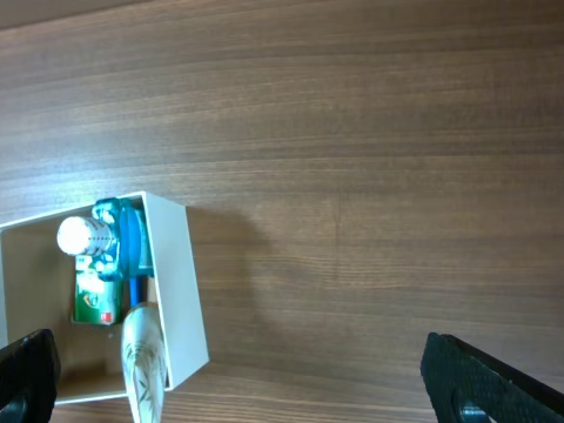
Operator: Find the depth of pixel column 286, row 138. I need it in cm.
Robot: 45.3 cm
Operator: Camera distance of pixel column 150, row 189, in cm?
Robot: 46.9 cm
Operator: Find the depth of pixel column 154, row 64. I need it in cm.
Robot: 49.1 cm
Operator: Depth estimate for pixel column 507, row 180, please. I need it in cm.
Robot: 41.4 cm
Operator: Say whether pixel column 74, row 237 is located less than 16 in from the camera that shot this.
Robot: yes
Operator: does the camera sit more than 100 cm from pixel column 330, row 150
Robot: no
